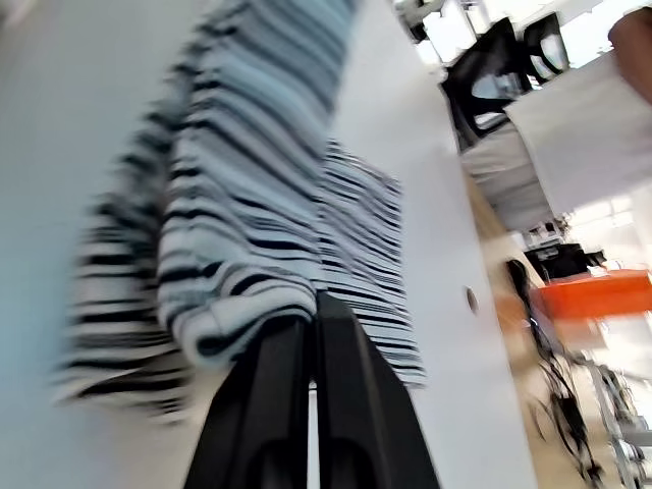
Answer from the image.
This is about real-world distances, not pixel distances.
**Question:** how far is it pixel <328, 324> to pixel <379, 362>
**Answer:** 15 millimeters.

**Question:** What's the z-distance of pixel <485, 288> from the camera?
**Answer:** 514 millimeters.

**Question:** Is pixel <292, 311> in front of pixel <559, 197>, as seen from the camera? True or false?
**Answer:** True.

